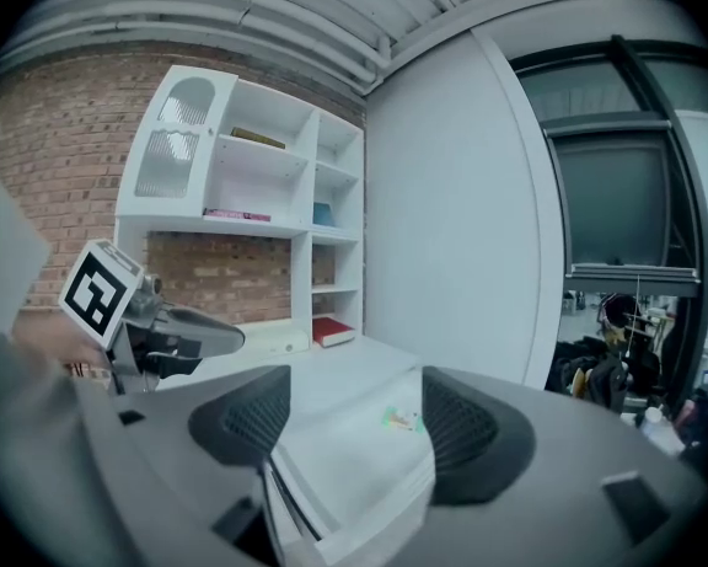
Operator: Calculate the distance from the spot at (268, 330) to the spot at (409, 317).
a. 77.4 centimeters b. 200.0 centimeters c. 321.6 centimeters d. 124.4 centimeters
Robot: a. 77.4 centimeters
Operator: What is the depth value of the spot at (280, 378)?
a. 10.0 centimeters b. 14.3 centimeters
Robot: a. 10.0 centimeters
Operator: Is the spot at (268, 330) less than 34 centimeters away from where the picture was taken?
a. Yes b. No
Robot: b. No
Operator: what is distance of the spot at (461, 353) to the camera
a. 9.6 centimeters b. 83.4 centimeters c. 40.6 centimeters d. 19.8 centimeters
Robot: b. 83.4 centimeters
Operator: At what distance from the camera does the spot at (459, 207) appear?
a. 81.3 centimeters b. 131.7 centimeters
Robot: a. 81.3 centimeters
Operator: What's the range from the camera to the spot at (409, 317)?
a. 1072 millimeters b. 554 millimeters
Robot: a. 1072 millimeters
